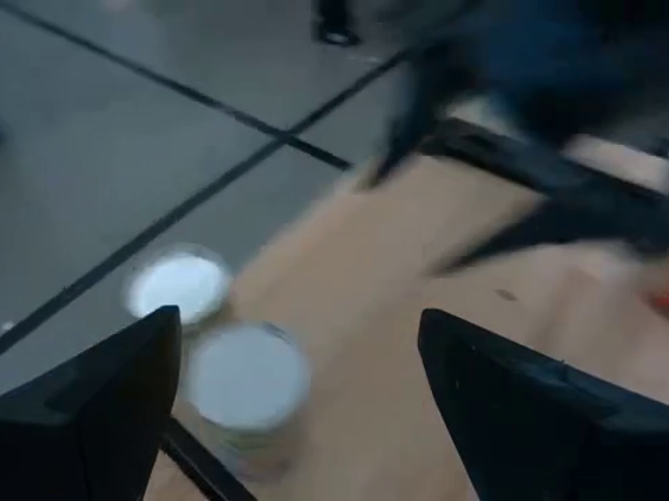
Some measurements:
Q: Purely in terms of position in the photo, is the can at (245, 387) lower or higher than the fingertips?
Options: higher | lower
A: lower
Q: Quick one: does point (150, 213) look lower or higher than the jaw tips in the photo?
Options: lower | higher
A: higher
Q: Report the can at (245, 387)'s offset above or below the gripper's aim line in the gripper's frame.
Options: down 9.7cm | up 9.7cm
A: down 9.7cm
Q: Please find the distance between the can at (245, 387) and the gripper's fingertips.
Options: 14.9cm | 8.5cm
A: 14.9cm
